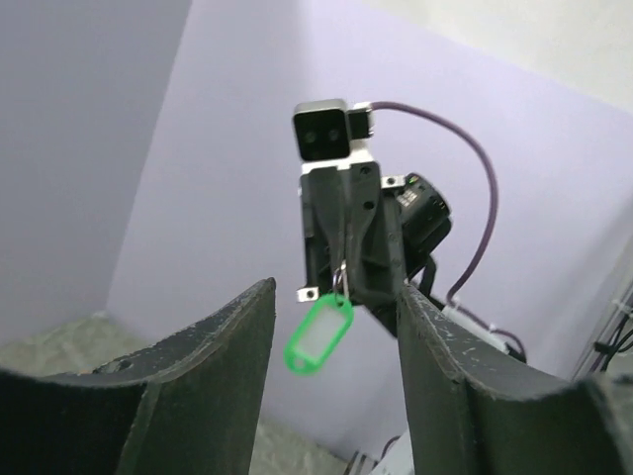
Question: I want to know how far the tag at (318,336) is from pixel (377,153). Report lengths in mm.
Answer: Approximately 696 millimetres

Question: How far is pixel (189,336) from where the picture was taken? Report lengths in mm.
Answer: Approximately 97 millimetres

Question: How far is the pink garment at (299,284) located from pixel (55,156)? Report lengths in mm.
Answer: This photo doesn't show any pink garment.

